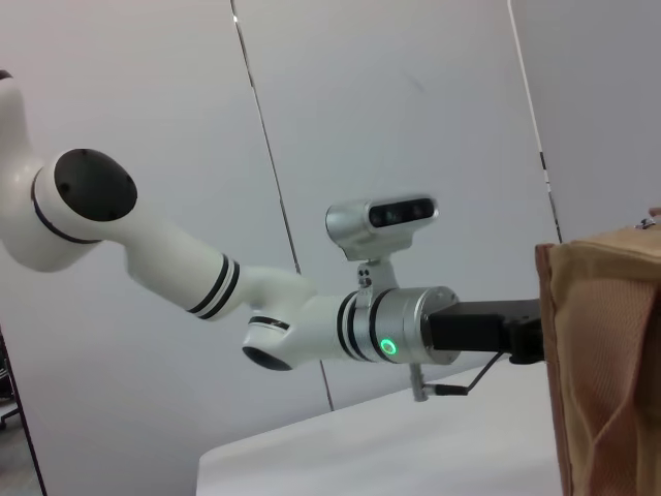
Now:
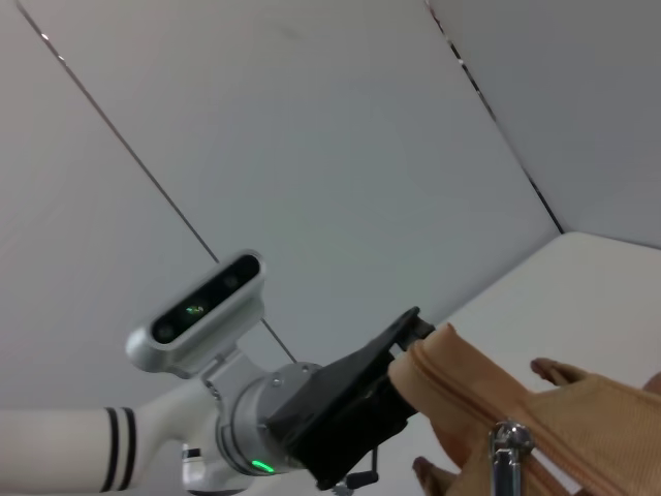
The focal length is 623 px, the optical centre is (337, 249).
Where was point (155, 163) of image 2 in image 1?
[280, 148]
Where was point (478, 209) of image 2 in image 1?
[523, 293]
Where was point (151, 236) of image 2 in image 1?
[251, 203]
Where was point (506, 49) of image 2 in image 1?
[594, 160]
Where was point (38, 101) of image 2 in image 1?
[214, 65]
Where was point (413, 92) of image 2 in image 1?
[502, 176]
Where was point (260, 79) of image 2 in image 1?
[388, 117]
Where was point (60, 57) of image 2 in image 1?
[245, 41]
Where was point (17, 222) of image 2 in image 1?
[153, 148]
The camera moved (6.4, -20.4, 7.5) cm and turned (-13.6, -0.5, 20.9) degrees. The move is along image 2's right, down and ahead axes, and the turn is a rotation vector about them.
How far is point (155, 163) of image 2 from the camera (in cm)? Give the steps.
In image 1: (280, 148)
Lens distortion: small
Corrected for the turn = (280, 148) rotated by (13.6, 0.5, -20.9) degrees = (220, 19)
Shift in y = 19 - 163 = -144 px
Pixels from centre = 19 - 249 = -230 px
Depth = (focal length * move down - pixels from centre * move ahead) / shift = (623 * (-20.4) - (-230) * 7.5) / (-144) = (-12709.2 - (-1725)) / (-144) = -10984.2 / (-144) = 76.3 cm
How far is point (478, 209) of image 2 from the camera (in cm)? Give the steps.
In image 1: (523, 293)
Lens distortion: small
Corrected for the turn = (523, 293) rotated by (13.6, 0.5, -20.9) degrees = (510, 74)
Shift in y = 74 - 209 = -135 px
Pixels from centre = 74 - 249 = -175 px
Depth = (focal length * move down - pixels from centre * move ahead) / shift = (623 * (-20.4) - (-175) * 7.5) / (-135) = (-12709.2 - (-1312.5)) / (-135) = -11396.7 / (-135) = 84.4 cm
